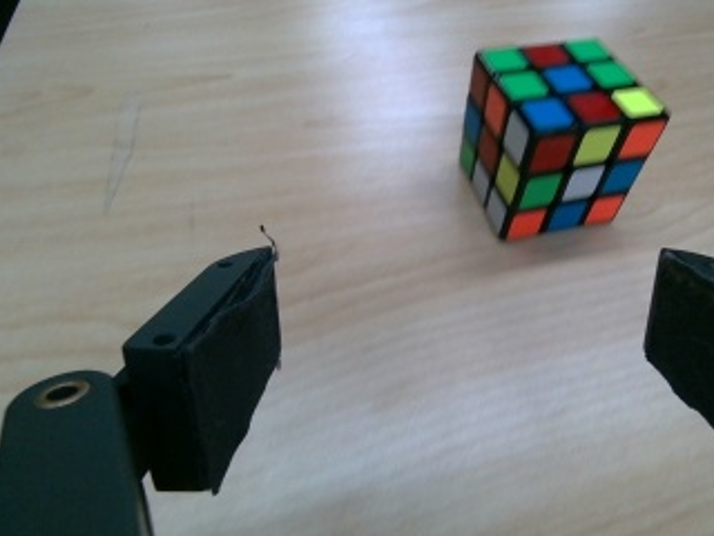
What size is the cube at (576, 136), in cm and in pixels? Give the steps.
Physical size ≈ 8.0 cm
Edge pixels: (463, 147), (663, 128)
Size in pixels = √((663 − 463)² + (147 − 128)²) = 201 px
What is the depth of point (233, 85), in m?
0.264
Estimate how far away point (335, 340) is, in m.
0.174
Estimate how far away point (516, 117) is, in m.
0.169
